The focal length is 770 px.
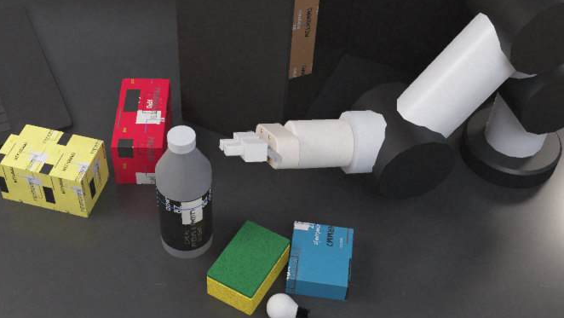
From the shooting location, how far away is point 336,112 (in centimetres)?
111.9

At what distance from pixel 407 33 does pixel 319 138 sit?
0.313 meters

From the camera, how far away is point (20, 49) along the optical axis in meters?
1.160

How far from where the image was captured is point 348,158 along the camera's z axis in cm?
92.2

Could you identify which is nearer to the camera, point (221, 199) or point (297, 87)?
point (221, 199)

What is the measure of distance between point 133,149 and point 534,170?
51.4 cm

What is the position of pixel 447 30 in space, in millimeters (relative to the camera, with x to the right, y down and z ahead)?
(235, -182, 1107)

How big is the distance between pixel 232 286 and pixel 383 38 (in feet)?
1.597

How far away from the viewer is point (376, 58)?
46.83 inches

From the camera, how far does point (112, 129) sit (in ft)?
3.513

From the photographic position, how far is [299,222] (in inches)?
36.91

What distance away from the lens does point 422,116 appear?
2.993ft

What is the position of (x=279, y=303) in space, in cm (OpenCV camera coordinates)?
(-0.3, 16.0, 85.6)

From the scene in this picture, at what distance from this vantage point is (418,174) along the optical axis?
936 millimetres

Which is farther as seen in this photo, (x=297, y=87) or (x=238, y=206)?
(x=297, y=87)
